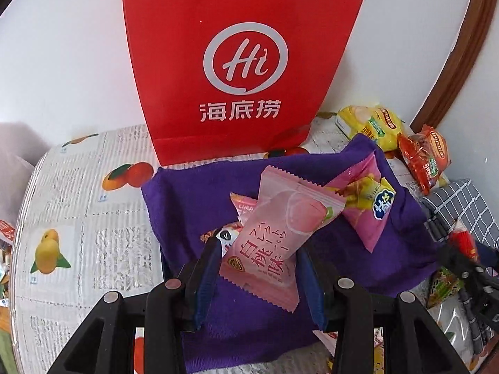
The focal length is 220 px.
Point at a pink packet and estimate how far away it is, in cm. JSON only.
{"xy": [292, 207], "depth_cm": 11.8}
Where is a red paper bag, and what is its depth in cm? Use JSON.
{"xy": [237, 35], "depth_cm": 15.8}
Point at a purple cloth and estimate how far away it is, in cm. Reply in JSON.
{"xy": [243, 329], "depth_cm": 17.4}
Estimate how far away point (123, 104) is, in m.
0.292
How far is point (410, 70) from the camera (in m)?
0.362
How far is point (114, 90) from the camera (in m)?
0.265
